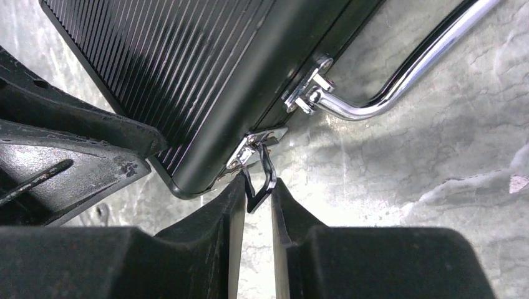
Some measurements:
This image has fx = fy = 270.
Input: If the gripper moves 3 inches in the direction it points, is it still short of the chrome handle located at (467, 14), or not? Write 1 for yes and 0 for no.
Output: 0
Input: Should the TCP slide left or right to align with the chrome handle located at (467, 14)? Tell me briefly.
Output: The lateral correction needed for the chrome handle located at (467, 14) is to the right.
